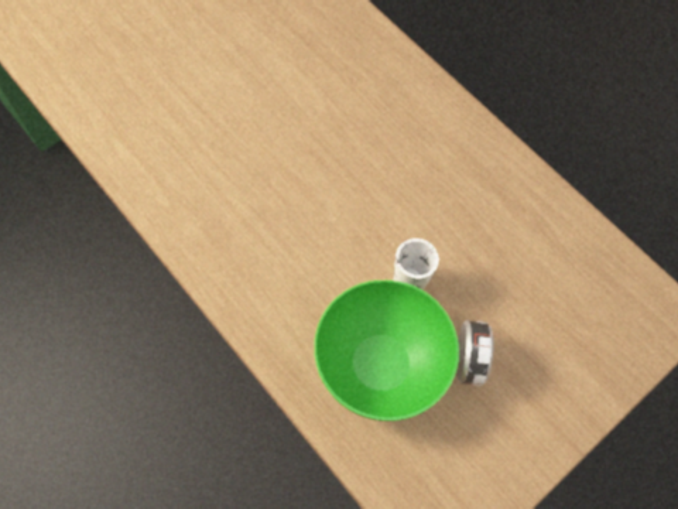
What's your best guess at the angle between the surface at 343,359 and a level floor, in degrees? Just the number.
35
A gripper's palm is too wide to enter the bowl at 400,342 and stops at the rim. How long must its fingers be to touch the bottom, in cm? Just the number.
7.4
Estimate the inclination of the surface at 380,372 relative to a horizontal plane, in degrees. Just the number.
0
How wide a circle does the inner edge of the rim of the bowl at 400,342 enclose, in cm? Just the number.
18.2
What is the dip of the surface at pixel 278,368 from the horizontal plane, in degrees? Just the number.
0
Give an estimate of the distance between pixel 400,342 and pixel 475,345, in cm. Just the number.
12.3
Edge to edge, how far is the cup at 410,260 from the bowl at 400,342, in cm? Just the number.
0.6
